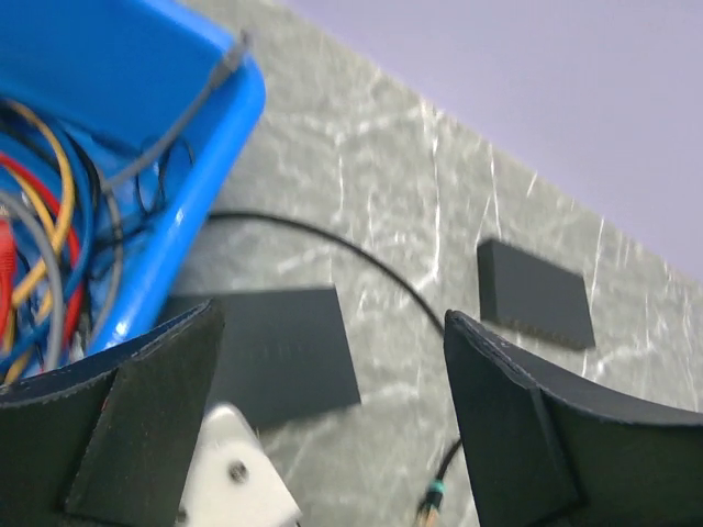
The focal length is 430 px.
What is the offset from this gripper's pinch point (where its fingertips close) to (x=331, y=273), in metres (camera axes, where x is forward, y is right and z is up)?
(0.251, -0.012, 0.011)

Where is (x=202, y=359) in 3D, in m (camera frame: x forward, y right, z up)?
(0.129, -0.044, -0.028)

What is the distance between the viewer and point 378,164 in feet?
1.607

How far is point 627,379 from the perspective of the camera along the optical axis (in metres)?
0.553

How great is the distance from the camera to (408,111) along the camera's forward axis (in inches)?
21.86

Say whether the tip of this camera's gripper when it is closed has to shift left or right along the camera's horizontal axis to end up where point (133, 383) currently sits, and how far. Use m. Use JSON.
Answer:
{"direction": "left", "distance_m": 0.039}

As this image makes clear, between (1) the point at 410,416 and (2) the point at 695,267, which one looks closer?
(1) the point at 410,416

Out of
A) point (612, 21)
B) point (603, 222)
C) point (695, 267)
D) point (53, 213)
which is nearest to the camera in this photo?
point (53, 213)

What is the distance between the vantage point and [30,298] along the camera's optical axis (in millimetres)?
270

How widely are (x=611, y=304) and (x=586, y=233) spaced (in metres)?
0.114

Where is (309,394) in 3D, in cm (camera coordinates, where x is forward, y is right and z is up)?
(32.4, -3.1, -9.7)

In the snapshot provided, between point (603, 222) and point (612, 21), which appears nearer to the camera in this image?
point (612, 21)

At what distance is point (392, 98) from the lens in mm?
552

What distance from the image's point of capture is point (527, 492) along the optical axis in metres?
0.080

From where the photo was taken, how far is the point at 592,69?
502 mm

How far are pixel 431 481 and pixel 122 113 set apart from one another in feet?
1.234

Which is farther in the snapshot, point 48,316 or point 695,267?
point 695,267

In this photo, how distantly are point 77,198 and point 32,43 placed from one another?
0.098 metres

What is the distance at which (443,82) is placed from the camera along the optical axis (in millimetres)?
563

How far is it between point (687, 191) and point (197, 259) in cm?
67.1

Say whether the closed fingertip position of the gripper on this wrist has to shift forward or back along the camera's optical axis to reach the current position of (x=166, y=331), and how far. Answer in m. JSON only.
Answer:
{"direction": "back", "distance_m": 0.033}

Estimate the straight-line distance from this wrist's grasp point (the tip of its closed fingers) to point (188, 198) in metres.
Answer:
0.122

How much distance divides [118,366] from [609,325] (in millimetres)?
637

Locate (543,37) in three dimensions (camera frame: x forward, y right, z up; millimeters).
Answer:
(486, 221, 261)

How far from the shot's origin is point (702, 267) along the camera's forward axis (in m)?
0.732

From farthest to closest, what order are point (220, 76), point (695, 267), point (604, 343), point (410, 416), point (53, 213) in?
point (695, 267) > point (604, 343) > point (410, 416) > point (53, 213) > point (220, 76)

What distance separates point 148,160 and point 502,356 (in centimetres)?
30.3
